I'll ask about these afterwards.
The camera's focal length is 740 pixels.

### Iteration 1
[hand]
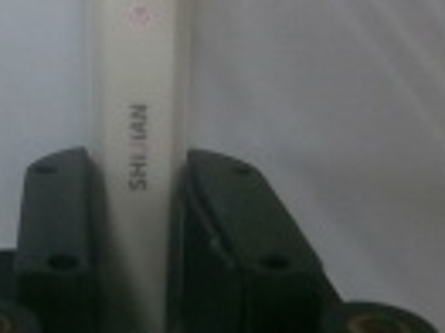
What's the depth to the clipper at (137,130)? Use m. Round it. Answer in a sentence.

The clipper at (137,130) sits about 0.09m away.


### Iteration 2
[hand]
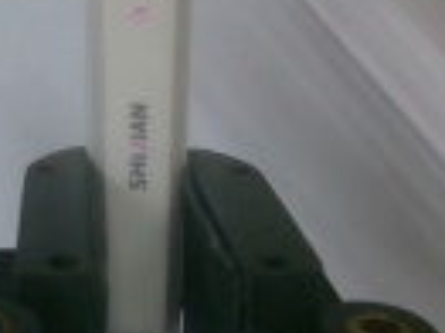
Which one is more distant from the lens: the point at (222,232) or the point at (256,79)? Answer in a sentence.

That's the point at (256,79).

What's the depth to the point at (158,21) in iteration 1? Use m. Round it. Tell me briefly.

About 0.09m.

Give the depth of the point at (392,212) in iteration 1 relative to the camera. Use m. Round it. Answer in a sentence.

I'd say 0.11m.

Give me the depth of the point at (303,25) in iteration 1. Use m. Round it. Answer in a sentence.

The camera is 0.11m from the point at (303,25) in iteration 1.

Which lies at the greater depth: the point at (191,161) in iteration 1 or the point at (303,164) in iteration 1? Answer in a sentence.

The point at (303,164) in iteration 1 is further away.

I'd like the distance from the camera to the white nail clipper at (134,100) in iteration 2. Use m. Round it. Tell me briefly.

0.08m or so.

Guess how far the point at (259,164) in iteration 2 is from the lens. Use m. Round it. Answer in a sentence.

I'd say 0.17m.

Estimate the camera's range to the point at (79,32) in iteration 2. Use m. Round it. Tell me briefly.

Looks like 0.18m.

